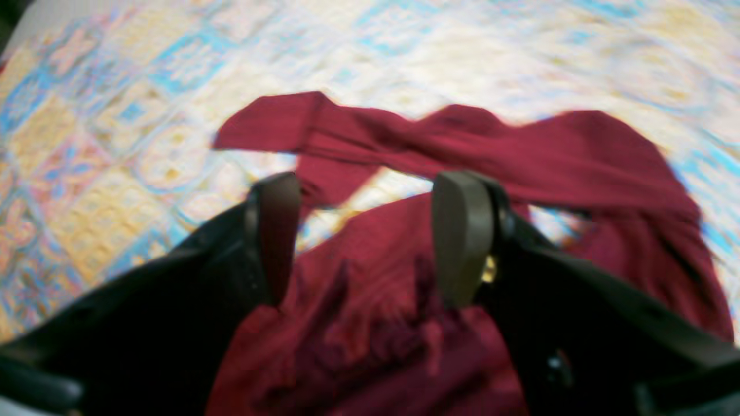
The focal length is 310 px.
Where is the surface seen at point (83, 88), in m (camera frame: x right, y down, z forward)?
(-0.394, -0.167, 0.416)

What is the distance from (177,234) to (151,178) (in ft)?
0.267

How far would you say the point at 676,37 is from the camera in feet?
0.991

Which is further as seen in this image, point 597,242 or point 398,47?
point 398,47

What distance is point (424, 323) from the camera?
235 millimetres

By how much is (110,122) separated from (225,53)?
163 mm

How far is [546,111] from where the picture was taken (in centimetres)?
28.7

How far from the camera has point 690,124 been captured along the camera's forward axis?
0.266 meters

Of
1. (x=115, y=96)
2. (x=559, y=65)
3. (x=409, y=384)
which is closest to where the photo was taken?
(x=409, y=384)

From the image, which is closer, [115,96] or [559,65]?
[559,65]

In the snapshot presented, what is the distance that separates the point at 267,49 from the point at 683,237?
442 millimetres

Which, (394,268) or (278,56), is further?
(278,56)

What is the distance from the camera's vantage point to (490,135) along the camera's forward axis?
0.926ft

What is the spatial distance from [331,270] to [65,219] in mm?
306

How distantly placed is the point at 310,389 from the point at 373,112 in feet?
0.816

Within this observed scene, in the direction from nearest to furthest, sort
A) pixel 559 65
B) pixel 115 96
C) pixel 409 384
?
pixel 409 384, pixel 559 65, pixel 115 96

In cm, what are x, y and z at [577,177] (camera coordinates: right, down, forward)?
(16.5, -2.8, 25.6)

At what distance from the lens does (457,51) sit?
32.8 centimetres

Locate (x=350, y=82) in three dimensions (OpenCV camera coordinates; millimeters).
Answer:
(-28, -138, 335)

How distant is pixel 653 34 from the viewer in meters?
0.306

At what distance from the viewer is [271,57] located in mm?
371

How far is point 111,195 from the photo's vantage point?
0.333 meters

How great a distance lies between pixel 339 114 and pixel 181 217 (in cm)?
18.6
